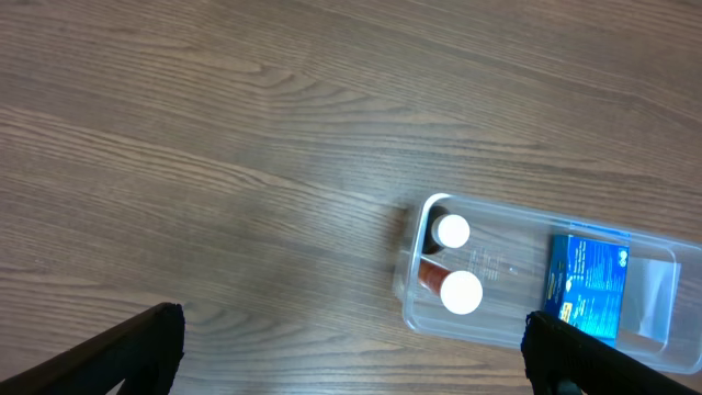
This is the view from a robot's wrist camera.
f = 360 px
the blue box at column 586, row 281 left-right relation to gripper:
Right
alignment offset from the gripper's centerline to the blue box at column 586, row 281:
Right: 27.1 centimeters, down: 19.5 centimeters
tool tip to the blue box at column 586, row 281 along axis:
25.6 centimeters
